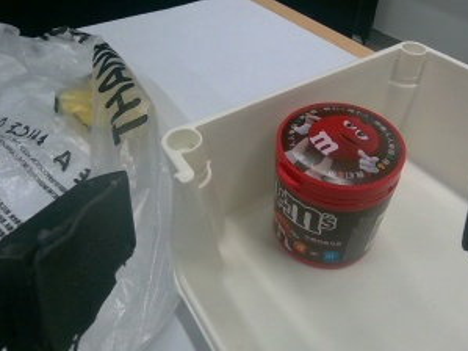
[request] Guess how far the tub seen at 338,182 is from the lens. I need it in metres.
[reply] 0.151 m
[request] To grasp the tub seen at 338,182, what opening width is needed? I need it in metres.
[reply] 0.058 m
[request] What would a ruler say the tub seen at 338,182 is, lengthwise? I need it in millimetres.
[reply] 92 mm
